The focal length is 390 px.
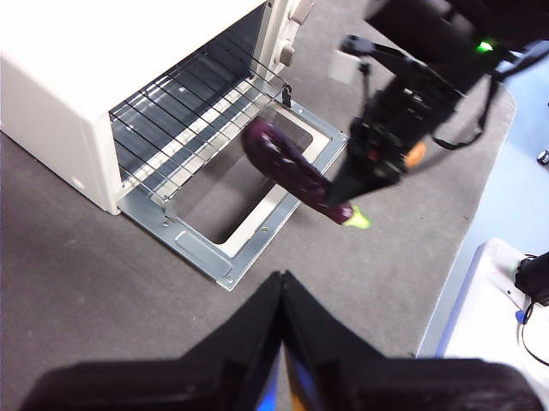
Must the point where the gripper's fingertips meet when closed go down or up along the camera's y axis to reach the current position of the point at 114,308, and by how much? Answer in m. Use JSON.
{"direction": "down", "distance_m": 0.083}

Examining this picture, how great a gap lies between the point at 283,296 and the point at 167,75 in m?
0.540

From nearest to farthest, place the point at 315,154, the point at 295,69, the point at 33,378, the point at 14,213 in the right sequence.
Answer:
the point at 33,378
the point at 14,213
the point at 315,154
the point at 295,69

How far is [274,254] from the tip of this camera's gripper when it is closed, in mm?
383

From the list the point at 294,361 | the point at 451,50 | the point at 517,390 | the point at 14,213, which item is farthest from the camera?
the point at 14,213

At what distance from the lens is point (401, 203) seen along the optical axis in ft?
1.957

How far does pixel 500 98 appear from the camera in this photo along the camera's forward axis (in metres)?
0.785

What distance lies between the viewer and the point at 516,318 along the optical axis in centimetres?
54.8

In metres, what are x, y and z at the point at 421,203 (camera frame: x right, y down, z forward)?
(0.219, -0.004, 0.607)

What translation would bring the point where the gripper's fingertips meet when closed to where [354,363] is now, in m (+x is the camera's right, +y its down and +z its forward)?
(0.010, -0.007, -0.066)

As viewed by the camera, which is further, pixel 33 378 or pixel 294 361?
pixel 33 378

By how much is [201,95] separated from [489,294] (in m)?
0.505

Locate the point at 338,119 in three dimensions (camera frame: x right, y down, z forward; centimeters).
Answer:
(9.5, -14.4, 64.5)

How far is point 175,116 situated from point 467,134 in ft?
1.680

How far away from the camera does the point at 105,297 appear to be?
43.0 cm

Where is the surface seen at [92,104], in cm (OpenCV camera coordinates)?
(-14.5, -7.9, 30.2)

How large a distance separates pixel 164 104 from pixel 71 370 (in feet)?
1.782

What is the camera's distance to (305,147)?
1.942ft

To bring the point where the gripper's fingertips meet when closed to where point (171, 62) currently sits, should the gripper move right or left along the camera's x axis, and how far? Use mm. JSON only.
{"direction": "left", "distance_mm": 97}

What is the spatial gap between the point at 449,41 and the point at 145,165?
0.327 metres

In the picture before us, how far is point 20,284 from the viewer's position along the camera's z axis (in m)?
0.414

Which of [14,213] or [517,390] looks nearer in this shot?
[517,390]

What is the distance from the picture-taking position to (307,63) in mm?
689

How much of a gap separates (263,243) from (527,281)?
1.287ft

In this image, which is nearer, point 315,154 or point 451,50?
point 451,50

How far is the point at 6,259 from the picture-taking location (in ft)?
1.385

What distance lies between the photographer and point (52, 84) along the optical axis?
0.303 m
